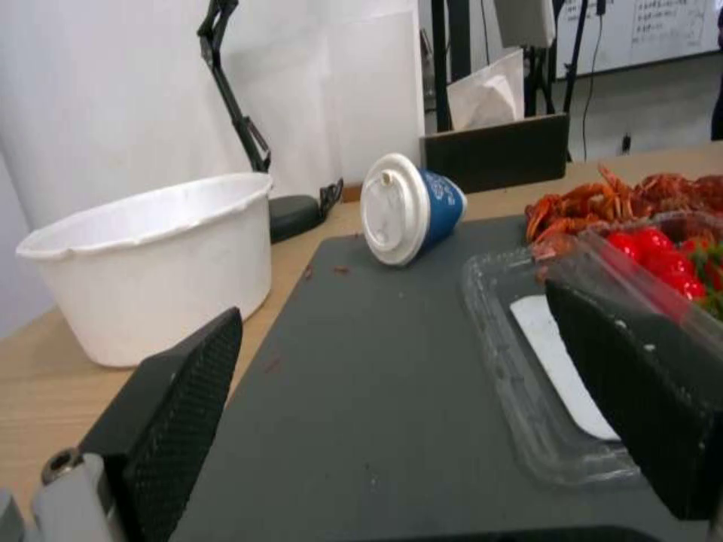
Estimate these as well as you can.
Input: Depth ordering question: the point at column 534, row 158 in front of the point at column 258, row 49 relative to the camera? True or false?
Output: True.
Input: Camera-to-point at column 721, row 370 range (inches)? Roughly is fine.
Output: 3 inches.
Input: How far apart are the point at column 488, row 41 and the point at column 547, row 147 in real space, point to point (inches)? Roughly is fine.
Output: 81 inches.
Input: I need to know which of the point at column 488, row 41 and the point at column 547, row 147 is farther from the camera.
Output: The point at column 488, row 41.
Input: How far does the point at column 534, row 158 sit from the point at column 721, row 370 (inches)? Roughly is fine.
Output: 23 inches.
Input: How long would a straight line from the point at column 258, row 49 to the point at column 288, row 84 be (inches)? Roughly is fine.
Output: 3 inches.
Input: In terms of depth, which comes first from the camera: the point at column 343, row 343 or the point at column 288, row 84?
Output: The point at column 343, row 343.
